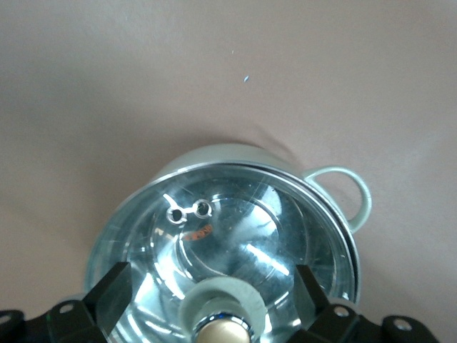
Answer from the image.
### Should the TCP slide left or right to align with the lid at (235, 229)?
Right.

